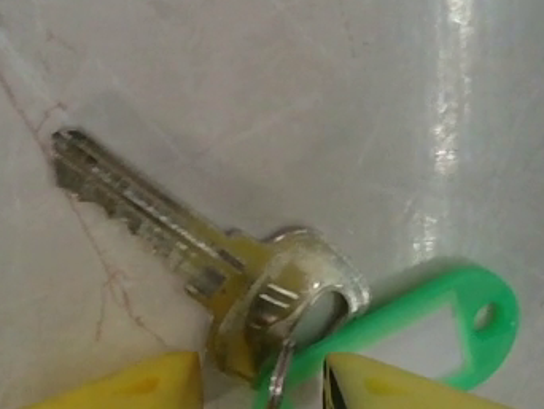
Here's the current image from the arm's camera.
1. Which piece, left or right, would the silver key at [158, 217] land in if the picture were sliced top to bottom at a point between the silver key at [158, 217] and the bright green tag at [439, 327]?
Left
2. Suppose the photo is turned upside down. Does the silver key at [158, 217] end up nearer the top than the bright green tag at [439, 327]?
No
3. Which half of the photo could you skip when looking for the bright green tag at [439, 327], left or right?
Left
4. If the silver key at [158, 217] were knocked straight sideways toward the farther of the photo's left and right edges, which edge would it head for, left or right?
Right
